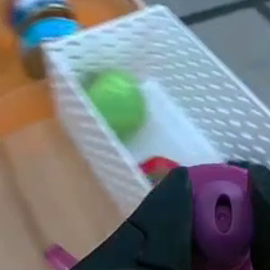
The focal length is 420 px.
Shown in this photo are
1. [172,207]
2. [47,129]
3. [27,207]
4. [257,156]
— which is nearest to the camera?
[172,207]

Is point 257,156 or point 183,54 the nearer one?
point 257,156

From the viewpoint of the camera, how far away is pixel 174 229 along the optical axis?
0.235 ft

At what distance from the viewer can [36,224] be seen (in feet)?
1.458

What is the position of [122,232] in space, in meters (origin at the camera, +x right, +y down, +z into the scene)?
(-0.002, 0.016, 0.072)

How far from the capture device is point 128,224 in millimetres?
75

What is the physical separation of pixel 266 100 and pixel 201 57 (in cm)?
132.4

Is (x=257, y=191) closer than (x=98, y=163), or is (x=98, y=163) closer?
(x=257, y=191)

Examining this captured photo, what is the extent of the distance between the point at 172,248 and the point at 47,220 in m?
0.399

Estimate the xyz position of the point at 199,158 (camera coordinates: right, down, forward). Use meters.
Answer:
(0.077, 0.027, 0.485)

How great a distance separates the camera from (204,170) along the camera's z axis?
0.101m

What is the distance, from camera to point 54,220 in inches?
17.60

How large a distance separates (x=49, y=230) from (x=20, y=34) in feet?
0.789

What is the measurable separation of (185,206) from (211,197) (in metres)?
0.014

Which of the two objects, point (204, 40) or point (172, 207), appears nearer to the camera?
point (172, 207)

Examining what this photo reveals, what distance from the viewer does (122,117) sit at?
448 mm

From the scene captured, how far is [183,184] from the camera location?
93 millimetres

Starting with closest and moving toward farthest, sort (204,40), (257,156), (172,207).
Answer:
1. (172,207)
2. (257,156)
3. (204,40)

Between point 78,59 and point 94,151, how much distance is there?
103 millimetres

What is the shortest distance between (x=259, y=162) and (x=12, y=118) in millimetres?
280

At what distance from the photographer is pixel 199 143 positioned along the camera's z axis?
498 millimetres

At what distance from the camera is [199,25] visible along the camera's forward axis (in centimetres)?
195.3

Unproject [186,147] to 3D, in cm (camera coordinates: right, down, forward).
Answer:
(6.3, 1.4, 49.5)
